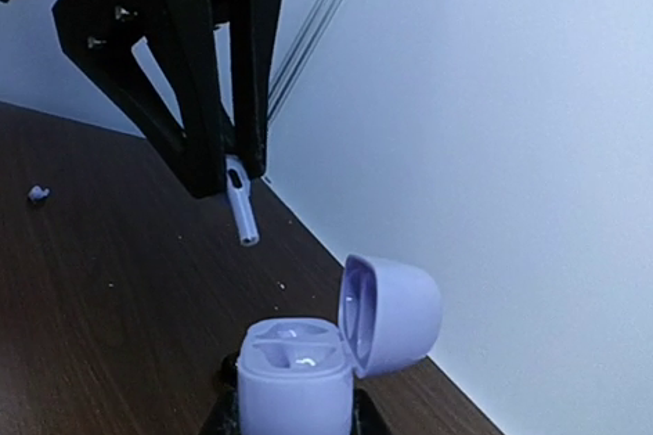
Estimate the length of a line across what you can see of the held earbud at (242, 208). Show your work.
Physical size ≈ 2.9 cm
Edges: (234, 156), (248, 246)
Size in the image = √((248 − 234)² + (246 − 156)²) = 91 px
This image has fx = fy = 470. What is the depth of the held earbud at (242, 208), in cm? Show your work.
Depth = focal length × physical size / size in the image = 470 × 2.9 / 91 = 15.0 cm
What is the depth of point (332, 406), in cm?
6.8
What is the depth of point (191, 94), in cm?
13.2
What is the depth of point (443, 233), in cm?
66.0
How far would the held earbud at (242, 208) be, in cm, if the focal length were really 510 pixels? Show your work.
Depth = focal length × physical size / size in the image = 510 × 2.9 / 91 = 16.3 cm
